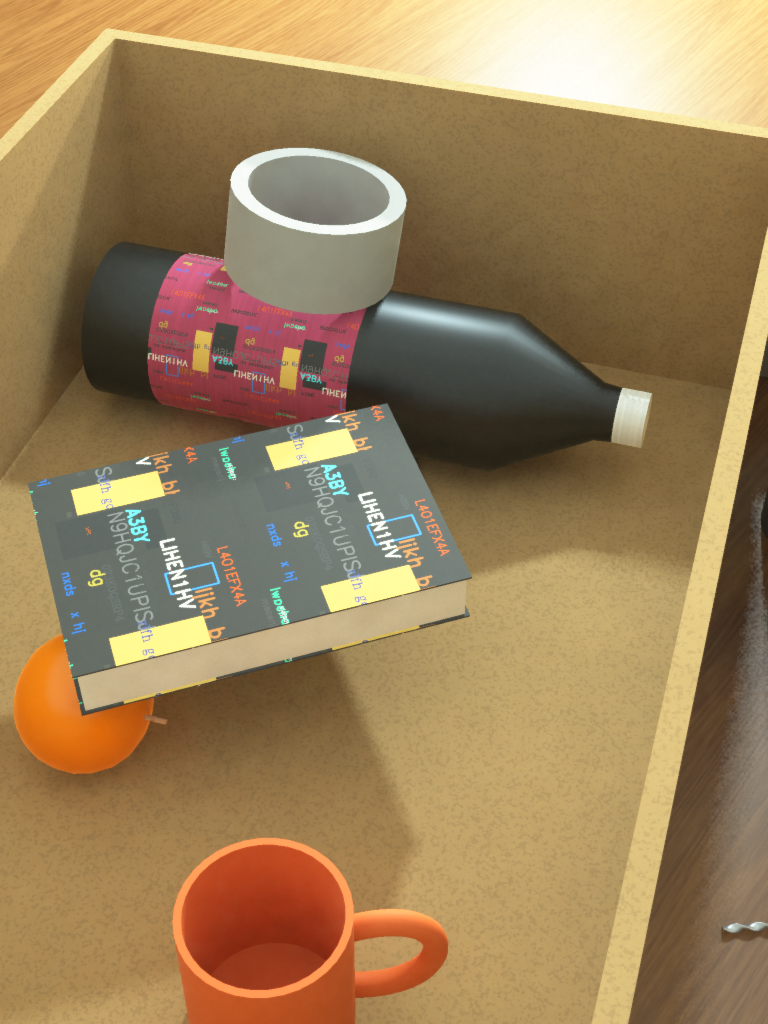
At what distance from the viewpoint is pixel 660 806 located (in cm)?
48.5

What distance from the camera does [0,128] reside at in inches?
44.25

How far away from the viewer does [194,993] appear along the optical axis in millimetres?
555

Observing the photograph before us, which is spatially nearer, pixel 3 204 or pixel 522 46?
pixel 3 204

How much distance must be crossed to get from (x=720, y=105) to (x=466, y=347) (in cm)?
47.5

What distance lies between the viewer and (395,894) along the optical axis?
652 mm

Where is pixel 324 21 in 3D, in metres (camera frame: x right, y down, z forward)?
(-0.049, -0.407, 1.251)

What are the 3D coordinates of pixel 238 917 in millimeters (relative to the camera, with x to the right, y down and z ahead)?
(-59, 164, 611)

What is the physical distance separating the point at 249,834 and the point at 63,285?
0.357 m

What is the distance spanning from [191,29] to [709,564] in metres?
0.842

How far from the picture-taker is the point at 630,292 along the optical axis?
87.6 centimetres

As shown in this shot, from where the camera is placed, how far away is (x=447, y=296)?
3.009 feet

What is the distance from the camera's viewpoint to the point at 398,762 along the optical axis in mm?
703

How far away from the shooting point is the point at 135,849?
0.668m

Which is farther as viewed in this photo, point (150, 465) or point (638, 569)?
point (638, 569)

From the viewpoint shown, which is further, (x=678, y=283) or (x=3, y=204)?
(x=678, y=283)

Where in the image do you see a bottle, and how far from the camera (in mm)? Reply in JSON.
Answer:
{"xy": [345, 362], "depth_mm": 803}

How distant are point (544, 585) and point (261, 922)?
250 millimetres
